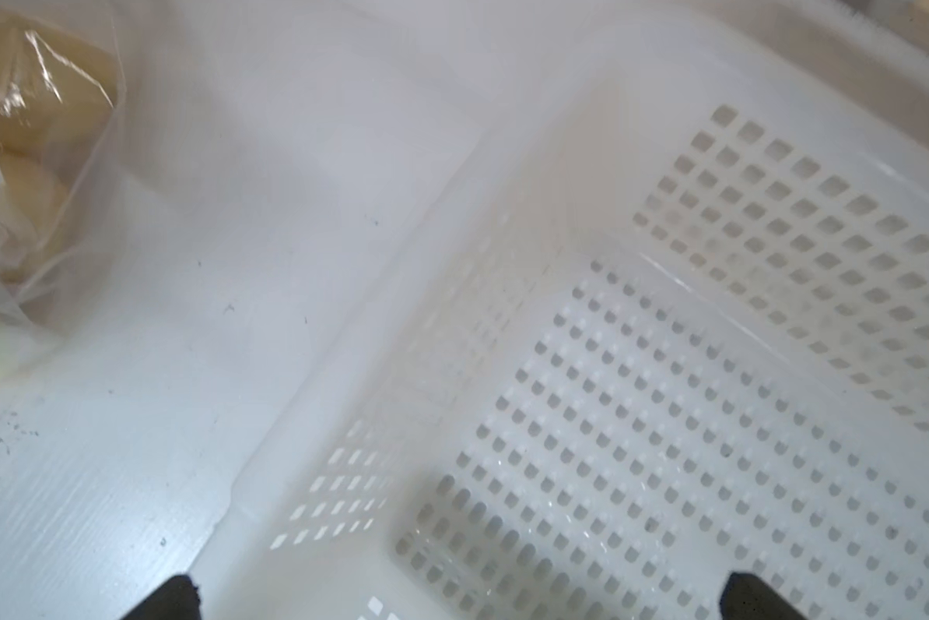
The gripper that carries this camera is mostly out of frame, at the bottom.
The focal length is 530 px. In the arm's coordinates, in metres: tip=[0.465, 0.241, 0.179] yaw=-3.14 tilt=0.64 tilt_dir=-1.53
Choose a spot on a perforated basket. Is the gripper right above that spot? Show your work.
Perforated basket: pixel (827, 339)
Where the gripper would land: (463, 482)
Error right in the picture ≈ 0.160 m
Error up in the picture ≈ 0.061 m
Picture right, in the arm's axes = (cos(yaw), sin(yaw)) = (cos(-3.14), sin(-3.14)) = (-1.000, -0.002)
Picture up, in the arm's axes = (-sin(yaw), cos(yaw)) = (0.002, -1.000)
Move = error right · picture right + error up · picture up = 0.160 · (-1.000, -0.002) + 0.061 · (0.002, -1.000) = (-0.160, -0.061) m
Goal = tip + move = (0.465, 0.241) + (-0.160, -0.061) = (0.305, 0.180) m
Distance to move = √((-0.160)² + (-0.061)²) = 0.171 m
Lined up (within 0.02 m)? 0.171 ≥ 0.02, so no
